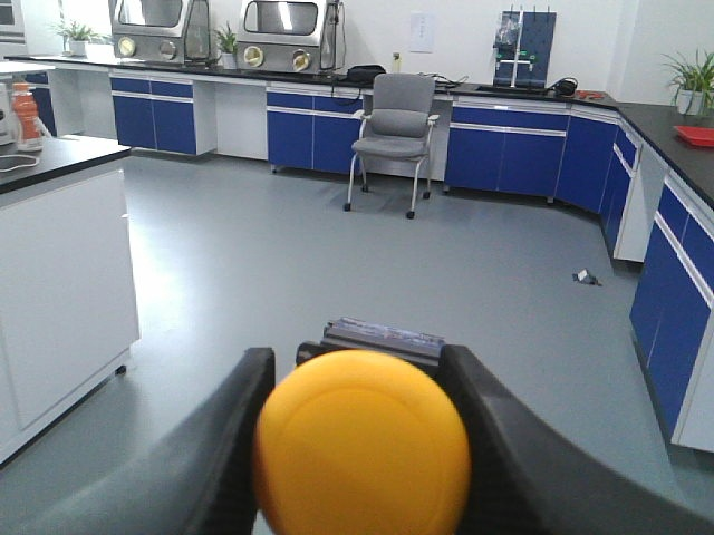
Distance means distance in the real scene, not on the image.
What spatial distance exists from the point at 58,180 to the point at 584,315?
2.086 meters

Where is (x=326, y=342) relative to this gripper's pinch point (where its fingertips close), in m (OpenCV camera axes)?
(-0.008, -0.005, 0.027)

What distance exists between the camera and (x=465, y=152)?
13.141 ft

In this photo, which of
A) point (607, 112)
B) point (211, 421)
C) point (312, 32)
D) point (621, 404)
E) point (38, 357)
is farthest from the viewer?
point (312, 32)

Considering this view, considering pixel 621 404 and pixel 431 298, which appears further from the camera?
pixel 431 298

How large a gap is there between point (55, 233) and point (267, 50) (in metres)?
3.175

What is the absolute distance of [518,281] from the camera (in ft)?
9.001

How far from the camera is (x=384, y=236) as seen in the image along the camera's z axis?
3.251 metres

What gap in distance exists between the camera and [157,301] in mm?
2412

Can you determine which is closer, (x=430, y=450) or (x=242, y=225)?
(x=430, y=450)

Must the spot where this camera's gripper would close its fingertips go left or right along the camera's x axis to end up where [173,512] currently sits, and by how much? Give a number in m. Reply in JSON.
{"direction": "left", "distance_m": 0.021}

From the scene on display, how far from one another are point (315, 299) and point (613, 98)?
2.649m

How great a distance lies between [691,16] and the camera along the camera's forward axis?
334.4 centimetres

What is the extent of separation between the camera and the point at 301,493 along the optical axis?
0.089m

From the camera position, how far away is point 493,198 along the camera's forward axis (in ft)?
13.428

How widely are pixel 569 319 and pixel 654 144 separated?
80.1cm

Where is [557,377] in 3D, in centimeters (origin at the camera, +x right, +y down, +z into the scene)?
(72.0, 45.7, 200.0)

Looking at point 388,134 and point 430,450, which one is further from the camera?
point 388,134

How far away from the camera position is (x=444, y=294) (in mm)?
2565

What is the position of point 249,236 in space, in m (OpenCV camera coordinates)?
(-0.620, -0.078, 3.178)

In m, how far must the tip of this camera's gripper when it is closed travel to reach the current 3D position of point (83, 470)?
1.668

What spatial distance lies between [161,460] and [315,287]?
2520 millimetres

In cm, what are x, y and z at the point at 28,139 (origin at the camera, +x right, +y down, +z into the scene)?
(-98.8, -33.4, 167.6)

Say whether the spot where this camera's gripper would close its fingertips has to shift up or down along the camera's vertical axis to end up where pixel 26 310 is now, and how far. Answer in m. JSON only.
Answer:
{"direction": "down", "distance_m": 0.130}

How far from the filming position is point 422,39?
446.8cm

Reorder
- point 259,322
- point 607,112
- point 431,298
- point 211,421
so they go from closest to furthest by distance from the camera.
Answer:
point 211,421, point 259,322, point 431,298, point 607,112

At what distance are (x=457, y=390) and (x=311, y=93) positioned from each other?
424.3cm
